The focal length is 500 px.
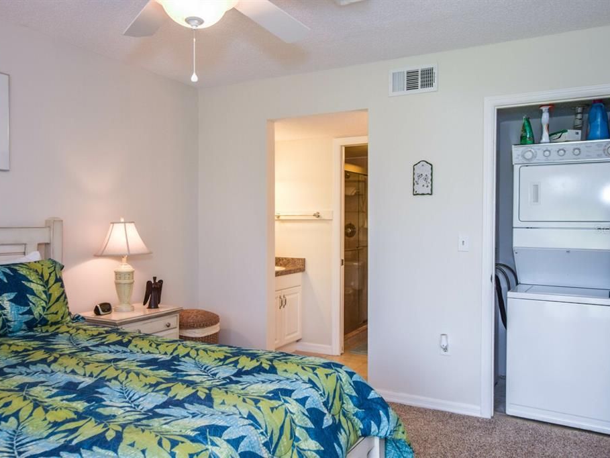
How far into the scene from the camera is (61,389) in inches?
63.3

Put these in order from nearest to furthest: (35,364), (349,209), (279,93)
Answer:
(35,364) < (279,93) < (349,209)

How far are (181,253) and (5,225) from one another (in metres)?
1.51

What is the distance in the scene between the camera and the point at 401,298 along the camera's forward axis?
11.7ft

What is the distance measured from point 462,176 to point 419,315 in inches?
39.3

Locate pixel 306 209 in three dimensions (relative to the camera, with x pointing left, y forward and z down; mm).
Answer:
(-13, 5070, -194)

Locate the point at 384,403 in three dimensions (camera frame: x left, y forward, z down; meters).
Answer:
(-0.33, 2.07, 0.72)

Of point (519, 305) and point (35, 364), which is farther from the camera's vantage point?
point (519, 305)

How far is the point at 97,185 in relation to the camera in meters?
3.46

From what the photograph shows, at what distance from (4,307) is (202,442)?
61.2 inches

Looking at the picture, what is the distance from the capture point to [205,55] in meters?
3.44

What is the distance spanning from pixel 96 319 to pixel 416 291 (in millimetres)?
2116

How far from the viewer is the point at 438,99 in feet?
11.2

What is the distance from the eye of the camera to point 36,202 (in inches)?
120

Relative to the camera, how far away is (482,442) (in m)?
2.90

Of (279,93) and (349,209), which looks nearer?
(279,93)

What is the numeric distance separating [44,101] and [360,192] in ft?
12.0

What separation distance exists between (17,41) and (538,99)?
10.4 feet

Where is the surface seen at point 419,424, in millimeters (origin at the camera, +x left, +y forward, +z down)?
(-717, 3157, 1230)

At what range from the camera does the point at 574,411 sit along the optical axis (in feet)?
10.3

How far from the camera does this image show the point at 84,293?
335 cm

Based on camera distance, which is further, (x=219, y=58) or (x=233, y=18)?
(x=219, y=58)

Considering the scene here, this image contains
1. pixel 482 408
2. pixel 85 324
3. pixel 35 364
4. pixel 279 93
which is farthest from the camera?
pixel 279 93
